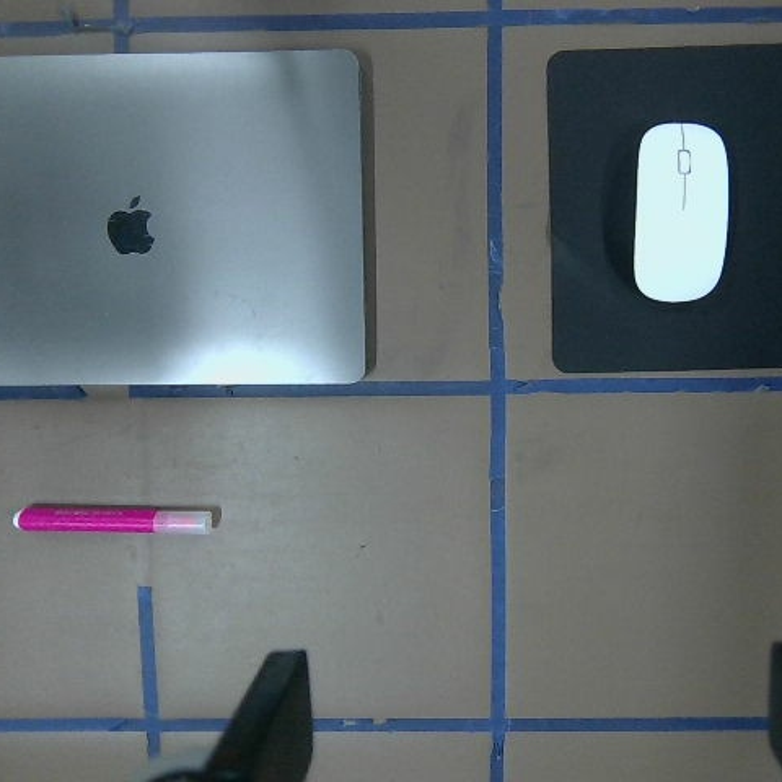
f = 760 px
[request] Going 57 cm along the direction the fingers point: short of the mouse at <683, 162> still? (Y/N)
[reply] N
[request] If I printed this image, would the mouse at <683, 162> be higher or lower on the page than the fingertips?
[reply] Higher
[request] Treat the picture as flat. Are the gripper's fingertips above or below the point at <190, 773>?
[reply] Above
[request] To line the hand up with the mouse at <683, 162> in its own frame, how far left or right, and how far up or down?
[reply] Right by 11.6 cm and up by 16.6 cm
